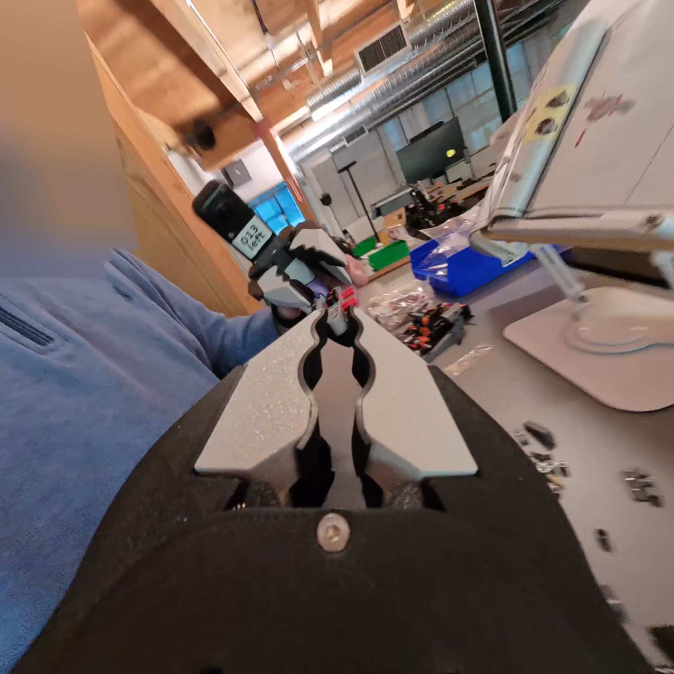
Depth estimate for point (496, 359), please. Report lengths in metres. 0.426 metres or so.
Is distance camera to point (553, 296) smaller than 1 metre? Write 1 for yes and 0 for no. 1
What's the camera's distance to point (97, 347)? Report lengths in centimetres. Estimated at 24.9 centimetres.
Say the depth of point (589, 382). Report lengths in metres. Roughly 0.320 metres from the viewpoint.
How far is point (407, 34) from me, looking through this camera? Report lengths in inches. Its depth is about 144.5 inches.
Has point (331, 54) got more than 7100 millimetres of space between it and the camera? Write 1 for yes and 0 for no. 0
